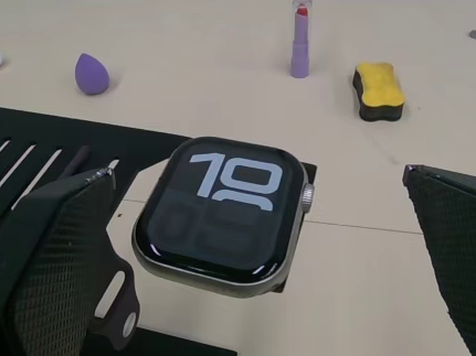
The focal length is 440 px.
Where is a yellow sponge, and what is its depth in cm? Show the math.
Position in the image: (379, 88)
Opposite edges: (356, 92), (402, 92)
Span in the image = 402 − 356 = 46 px
Real span ≈ 4.0 cm
Depth = focal length × real span ÷ span in the image = 440 × 4.0 ÷ 46 = 38.3 cm
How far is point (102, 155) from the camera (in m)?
0.13
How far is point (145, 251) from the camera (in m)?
0.10
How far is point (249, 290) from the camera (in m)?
0.09
